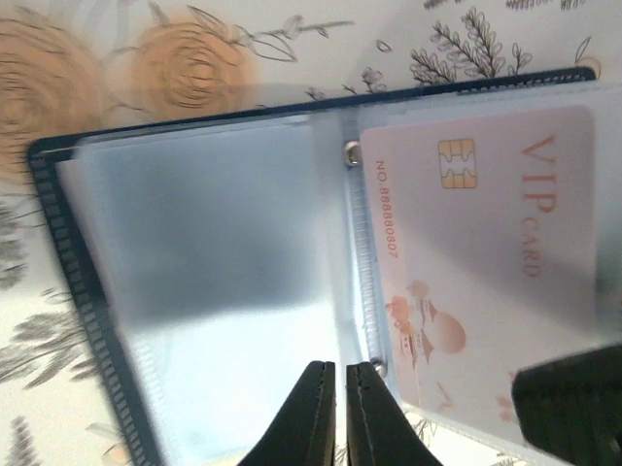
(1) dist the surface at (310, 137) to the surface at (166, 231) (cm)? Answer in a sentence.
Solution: The direct distance between the surface at (310, 137) and the surface at (166, 231) works out to 4.3 cm.
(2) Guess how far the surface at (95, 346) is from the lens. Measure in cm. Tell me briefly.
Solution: The surface at (95, 346) is at a depth of 11.8 cm.
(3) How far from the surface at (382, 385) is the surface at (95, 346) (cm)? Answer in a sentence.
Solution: The surface at (382, 385) lies at a distance from the surface at (95, 346) of about 8.3 cm.
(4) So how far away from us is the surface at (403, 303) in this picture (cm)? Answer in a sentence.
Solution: The estimated depth of the surface at (403, 303) from the camera is 11.9 cm.
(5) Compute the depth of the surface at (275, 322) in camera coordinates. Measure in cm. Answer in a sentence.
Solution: The z-distance from the camera to the surface at (275, 322) is 12.0 cm.
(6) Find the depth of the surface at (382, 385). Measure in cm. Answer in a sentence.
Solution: Seen from the camera, the surface at (382, 385) lies at a depth of 7.7 cm.
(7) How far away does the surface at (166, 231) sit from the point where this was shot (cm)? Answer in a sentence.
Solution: The camera is separated from the surface at (166, 231) by 10.6 cm.
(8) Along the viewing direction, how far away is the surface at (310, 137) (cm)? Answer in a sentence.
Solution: The distance from the camera to the surface at (310, 137) is 11.0 cm.
